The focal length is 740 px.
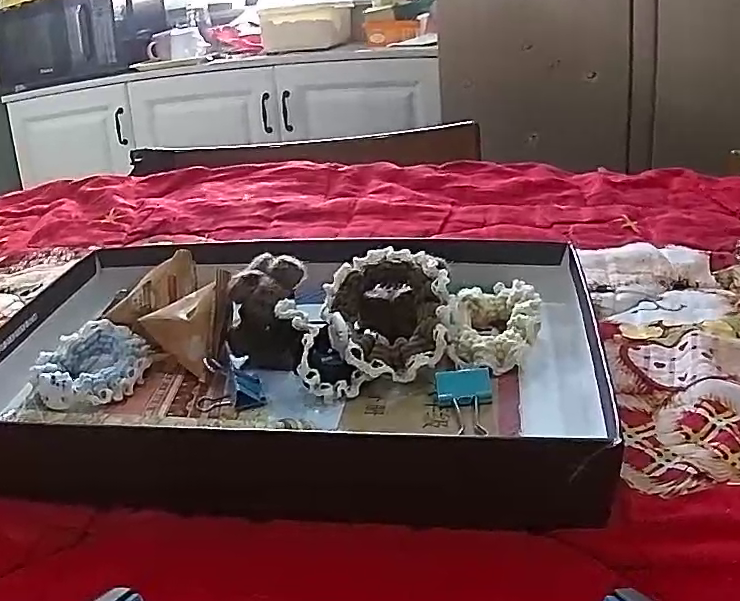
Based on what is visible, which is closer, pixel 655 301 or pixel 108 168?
pixel 655 301

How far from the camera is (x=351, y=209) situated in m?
0.638

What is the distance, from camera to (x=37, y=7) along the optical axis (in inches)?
78.41

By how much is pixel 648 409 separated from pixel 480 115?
126.4 centimetres

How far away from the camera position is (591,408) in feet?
1.034

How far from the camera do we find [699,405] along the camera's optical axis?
0.331 metres

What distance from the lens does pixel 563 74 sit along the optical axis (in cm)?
145.5

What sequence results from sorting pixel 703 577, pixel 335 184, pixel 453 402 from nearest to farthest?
1. pixel 703 577
2. pixel 453 402
3. pixel 335 184

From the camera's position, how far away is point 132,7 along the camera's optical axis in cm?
205.5

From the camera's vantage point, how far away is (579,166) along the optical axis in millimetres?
1517

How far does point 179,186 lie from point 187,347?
0.423m

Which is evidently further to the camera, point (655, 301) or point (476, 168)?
point (476, 168)

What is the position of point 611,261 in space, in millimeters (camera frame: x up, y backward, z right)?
(30, -504, 168)

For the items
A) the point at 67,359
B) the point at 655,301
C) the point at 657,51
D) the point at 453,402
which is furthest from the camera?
the point at 657,51

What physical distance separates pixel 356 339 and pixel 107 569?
0.526 ft

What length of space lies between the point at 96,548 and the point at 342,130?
5.788ft

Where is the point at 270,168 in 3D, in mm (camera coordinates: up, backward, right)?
(140, -770, -103)

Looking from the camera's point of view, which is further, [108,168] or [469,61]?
[108,168]

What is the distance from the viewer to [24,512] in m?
0.299

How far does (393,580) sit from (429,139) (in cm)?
71.6

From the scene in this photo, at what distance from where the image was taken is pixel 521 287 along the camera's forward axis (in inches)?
16.02

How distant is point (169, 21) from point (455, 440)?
226.8cm

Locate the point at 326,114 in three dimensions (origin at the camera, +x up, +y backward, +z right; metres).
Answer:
(0.499, -1.950, -0.115)
